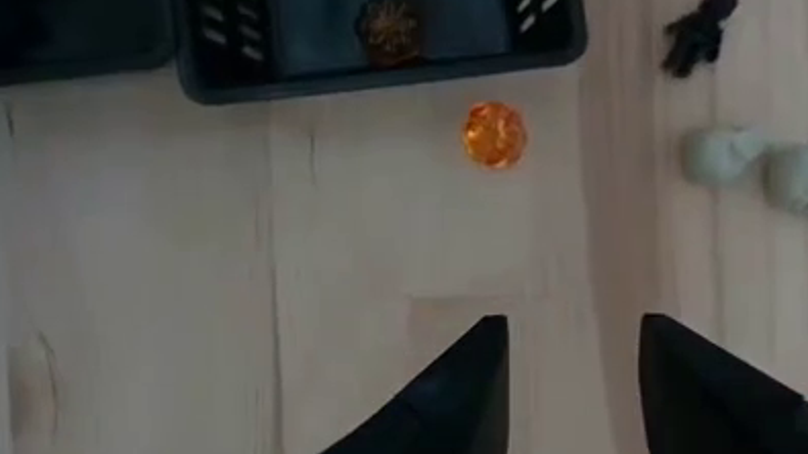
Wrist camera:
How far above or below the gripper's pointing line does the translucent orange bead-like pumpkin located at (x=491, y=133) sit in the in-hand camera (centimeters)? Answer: Up: 0.6 cm.
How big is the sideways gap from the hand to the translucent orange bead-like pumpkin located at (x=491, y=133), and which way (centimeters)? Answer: Left: 1.6 cm.
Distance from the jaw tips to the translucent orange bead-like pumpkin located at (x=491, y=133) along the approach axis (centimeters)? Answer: Approximately 13.2 cm.
